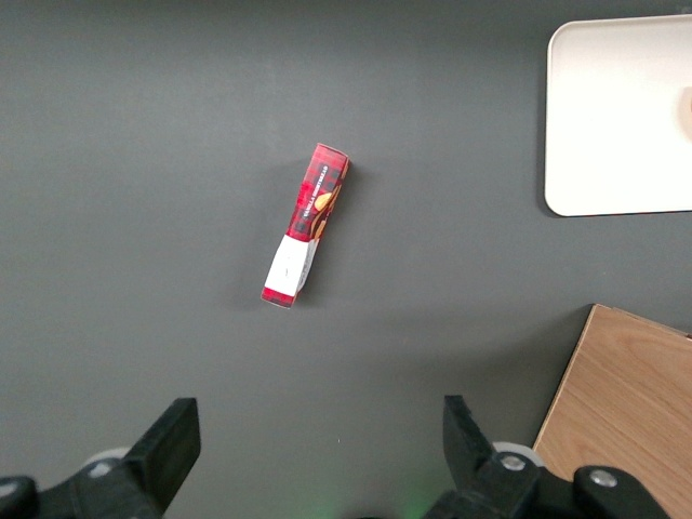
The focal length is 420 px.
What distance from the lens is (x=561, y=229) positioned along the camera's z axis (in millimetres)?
624

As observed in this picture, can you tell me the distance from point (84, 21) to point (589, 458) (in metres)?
0.914

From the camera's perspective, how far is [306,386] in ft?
2.173

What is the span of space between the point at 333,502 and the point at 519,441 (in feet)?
1.056

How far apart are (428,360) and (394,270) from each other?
0.153m

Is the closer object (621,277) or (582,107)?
(582,107)

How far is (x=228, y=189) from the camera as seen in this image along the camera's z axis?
0.616m

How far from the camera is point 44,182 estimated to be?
61.4cm

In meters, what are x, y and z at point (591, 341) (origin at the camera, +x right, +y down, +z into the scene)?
(0.360, 0.113, 0.618)

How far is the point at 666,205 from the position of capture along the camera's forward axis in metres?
0.617

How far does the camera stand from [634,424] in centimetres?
50.5

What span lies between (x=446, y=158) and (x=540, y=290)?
0.247 meters

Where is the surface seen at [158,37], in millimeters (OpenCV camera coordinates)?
(-267, -320, 584)

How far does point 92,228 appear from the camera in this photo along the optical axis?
0.624 metres

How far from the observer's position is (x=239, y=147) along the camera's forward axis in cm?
60.6

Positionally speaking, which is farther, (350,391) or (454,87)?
(350,391)

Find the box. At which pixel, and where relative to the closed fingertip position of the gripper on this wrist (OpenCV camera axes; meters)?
(305, 226), offset (-0.042, -0.100, 0.359)

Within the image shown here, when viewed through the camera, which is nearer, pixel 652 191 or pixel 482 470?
pixel 482 470

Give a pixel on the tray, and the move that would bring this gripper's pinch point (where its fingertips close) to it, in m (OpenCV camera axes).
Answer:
(622, 120), offset (0.404, -0.260, 0.434)
